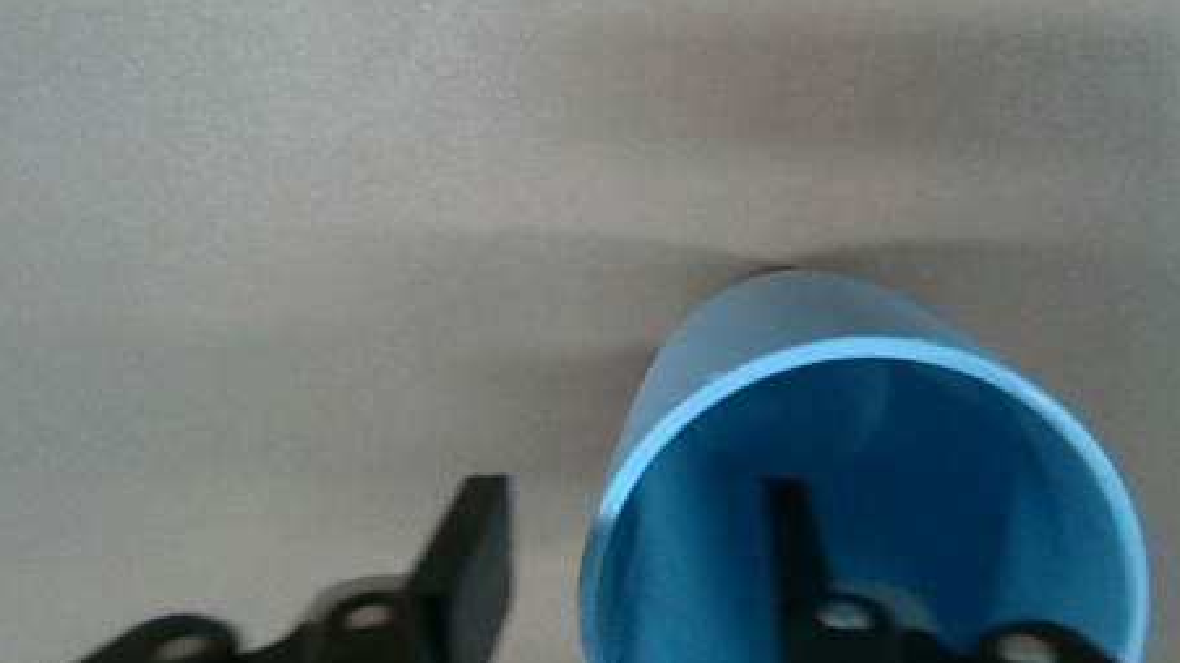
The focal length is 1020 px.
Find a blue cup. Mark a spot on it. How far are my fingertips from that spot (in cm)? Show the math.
Where the fingertips would meet: pixel (631, 573), depth ≈ 16.4 cm
Blue cup: pixel (975, 512), depth ≈ 18.1 cm
Ahead = object depth − fingertip depth = 18.1 − 16.4 = 1.7 cm
Right of the fingertips ≈ 6.1 cm
Down from the fingertips ≈ -0.4 cm
Distance = √(ahead² + right² + down²) = √(1.7² + 6.1² + (-0.4)²) = 6.3 cm
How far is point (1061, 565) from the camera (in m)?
0.150
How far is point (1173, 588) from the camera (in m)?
0.248
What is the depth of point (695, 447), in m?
0.230
